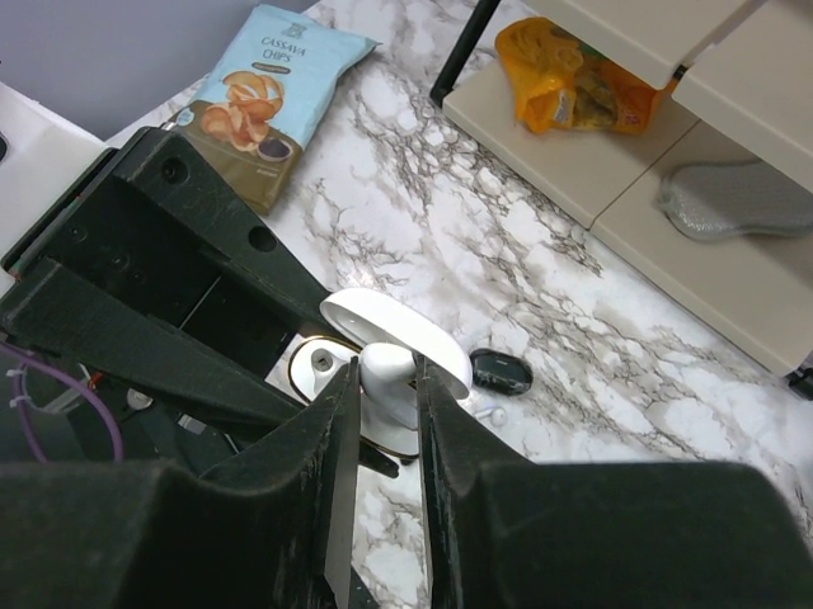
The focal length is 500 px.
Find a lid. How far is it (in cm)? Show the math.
Position in the image: (369, 316)
Endpoints: (329, 296), (471, 374)
Size in pixels = √((471 - 329)² + (374 - 296)²) = 162 px
Real size ≈ 4.9 cm
Depth = focal length · real size / size in pixels = 500 · 4.9 / 162 = 15.1 cm
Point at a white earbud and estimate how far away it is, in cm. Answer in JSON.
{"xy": [385, 364], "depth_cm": 14.9}
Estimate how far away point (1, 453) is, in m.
0.520
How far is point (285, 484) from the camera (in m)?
0.063
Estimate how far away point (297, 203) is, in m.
0.594
